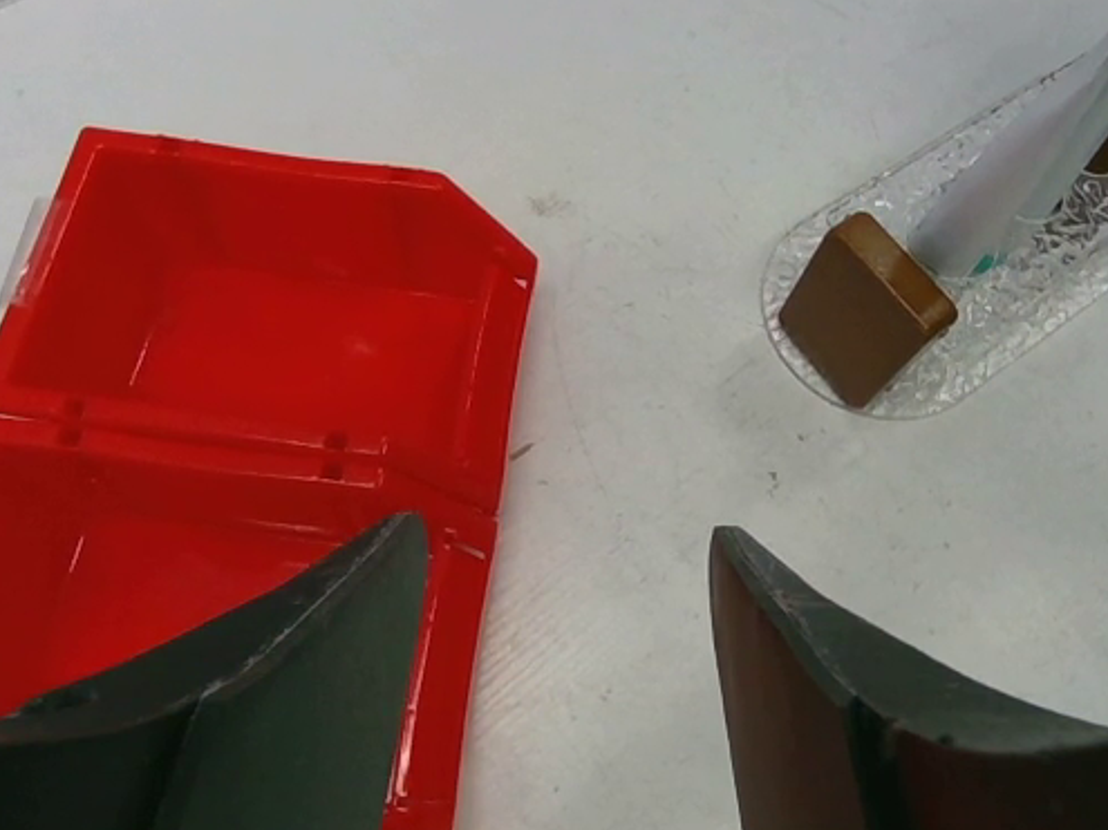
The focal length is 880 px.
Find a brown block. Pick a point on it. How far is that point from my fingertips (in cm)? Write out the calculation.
Where the fingertips would meet: pixel (563, 541), depth ≈ 14.9 cm
Brown block: pixel (862, 307), depth ≈ 35.6 cm
Forward = object depth − fingertip depth = 35.6 − 14.9 = 20.7 cm
Right of the fingertips ≈ 11.4 cm
Down from the fingertips ≈ -7.1 cm
Total distance = √(forward² + right² + down²) = √(20.7² + 11.4² + (-7.1)²) = 24.7 cm
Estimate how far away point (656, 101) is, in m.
0.464
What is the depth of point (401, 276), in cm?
39.3
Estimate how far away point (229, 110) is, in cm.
43.6
